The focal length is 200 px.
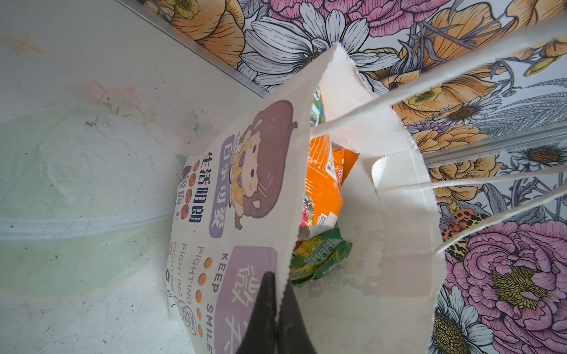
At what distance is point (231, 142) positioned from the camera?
0.185 meters

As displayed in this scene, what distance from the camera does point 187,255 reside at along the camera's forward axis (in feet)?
0.601

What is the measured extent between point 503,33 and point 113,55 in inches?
24.37

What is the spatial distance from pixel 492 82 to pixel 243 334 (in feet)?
2.089

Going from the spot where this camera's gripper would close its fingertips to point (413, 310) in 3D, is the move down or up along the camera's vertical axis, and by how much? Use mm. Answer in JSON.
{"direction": "down", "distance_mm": 66}

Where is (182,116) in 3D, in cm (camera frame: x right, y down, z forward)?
(-15.0, -8.2, 32.0)

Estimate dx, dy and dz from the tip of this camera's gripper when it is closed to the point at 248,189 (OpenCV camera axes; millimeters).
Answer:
(-18, -39, 38)

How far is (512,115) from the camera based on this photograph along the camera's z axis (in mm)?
517

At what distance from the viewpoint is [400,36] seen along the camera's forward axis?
35.1 centimetres

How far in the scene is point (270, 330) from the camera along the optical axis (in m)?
0.063

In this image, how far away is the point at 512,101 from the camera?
1.552ft

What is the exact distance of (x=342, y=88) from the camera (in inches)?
5.73

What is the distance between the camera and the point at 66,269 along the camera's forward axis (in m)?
0.204

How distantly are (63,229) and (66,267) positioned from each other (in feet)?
0.120

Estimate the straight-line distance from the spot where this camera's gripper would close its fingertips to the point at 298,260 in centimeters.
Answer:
12.7

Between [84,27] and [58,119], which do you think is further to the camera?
[84,27]

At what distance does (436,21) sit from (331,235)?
0.376m

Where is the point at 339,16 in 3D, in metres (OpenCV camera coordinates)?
(0.104, -0.239, 0.328)

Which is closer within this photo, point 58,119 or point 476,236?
point 58,119

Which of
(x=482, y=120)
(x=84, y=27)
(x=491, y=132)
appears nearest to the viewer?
(x=84, y=27)

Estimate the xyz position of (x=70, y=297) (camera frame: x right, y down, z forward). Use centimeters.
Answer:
(-20.9, 12.1, 20.2)

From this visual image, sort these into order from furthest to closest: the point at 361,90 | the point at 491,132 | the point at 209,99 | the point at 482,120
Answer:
the point at 491,132 > the point at 482,120 > the point at 209,99 > the point at 361,90

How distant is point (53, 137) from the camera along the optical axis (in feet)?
0.712

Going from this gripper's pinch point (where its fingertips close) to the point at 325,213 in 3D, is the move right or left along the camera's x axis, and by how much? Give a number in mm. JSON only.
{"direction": "right", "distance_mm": 41}

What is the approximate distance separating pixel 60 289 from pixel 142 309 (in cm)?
8.1

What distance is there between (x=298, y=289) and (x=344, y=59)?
22.5cm

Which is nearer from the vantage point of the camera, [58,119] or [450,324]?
[58,119]
